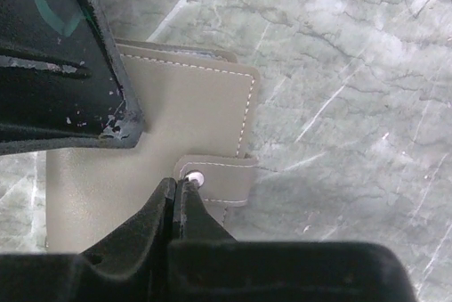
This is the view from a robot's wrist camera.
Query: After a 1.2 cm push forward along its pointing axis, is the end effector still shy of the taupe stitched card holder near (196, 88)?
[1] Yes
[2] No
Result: [1] Yes
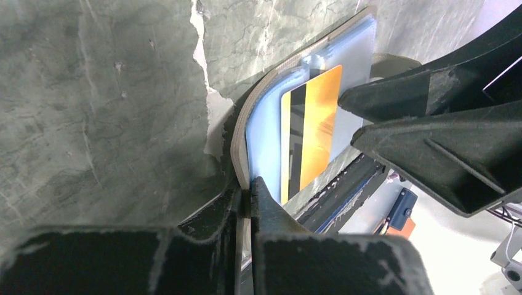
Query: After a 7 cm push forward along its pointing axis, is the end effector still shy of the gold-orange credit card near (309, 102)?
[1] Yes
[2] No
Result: [2] No
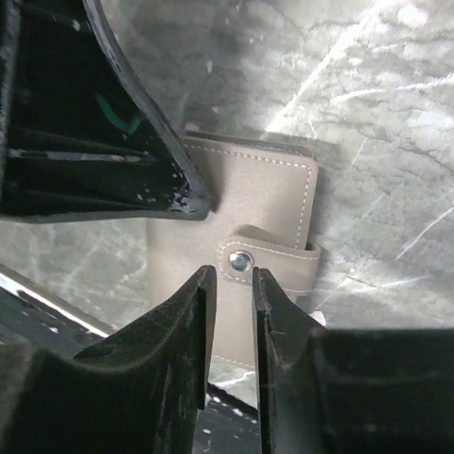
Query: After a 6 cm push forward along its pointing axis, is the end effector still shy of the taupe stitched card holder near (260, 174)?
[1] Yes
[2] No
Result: [2] No
